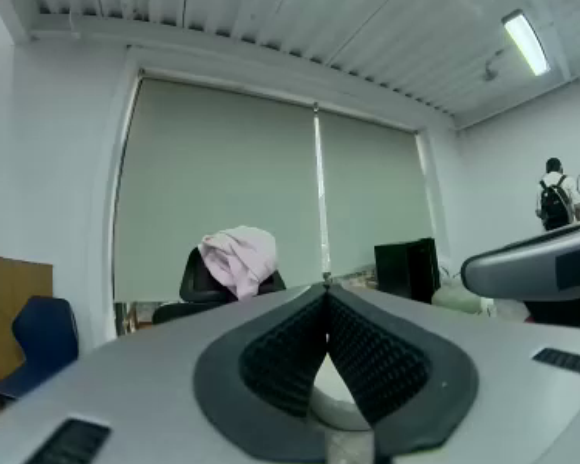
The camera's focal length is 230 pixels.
What's the 3D distance the surface at 384,354 to the surface at 283,238?
Approximately 2.07 m.
What's the distance to the surface at 324,147 from the camera position?
Approximately 2.32 m.
How far is it from the surface at 345,198 over to the surface at 324,147?
Approximately 0.59 m.
The surface at 307,104 closer than 1 m to the lens?
No.
am i right that the surface at 240,127 is further from camera than the surface at 345,198
No.
